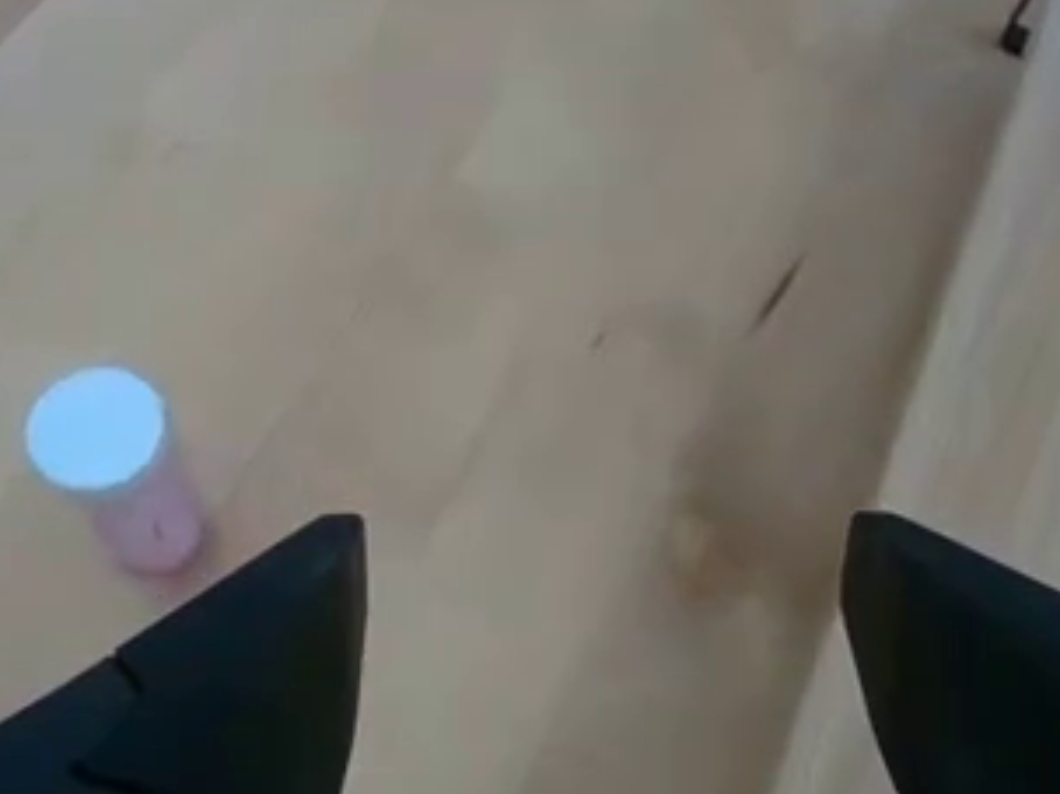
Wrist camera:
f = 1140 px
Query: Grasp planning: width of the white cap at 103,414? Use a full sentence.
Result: To fit around the white cap at 103,414, the fingers should spread 1.1 in.
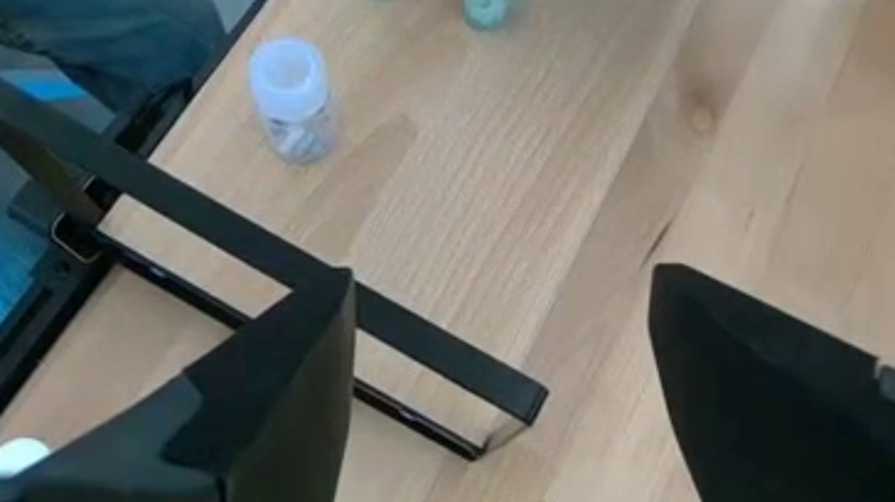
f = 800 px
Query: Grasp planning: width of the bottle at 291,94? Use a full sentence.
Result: To fit around the bottle at 291,94, the fingers should spread 1.2 in.
